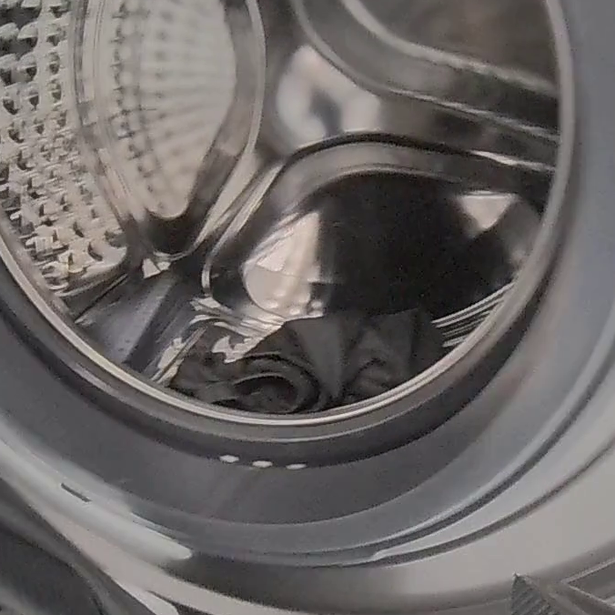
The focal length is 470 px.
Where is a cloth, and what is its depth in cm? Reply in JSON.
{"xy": [336, 360], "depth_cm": 31.8}
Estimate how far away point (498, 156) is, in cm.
34.2
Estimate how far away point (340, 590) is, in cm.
20.7
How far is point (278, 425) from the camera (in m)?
0.272
